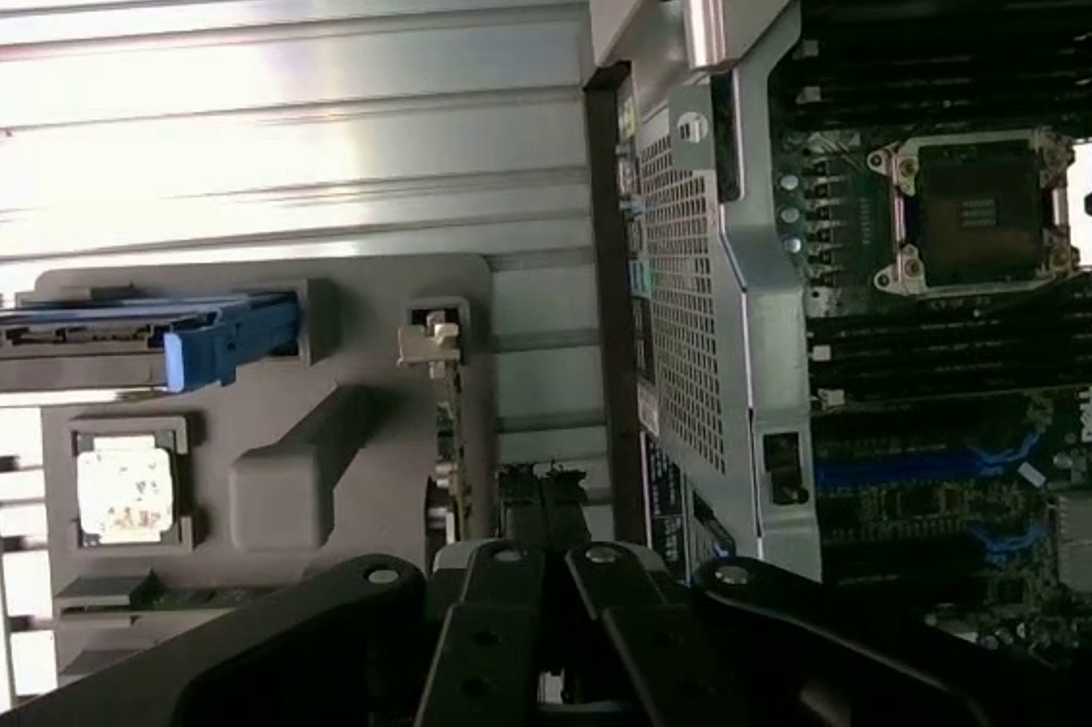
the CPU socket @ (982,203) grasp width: 3.3 inches.
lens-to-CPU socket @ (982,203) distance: 13.9 inches.
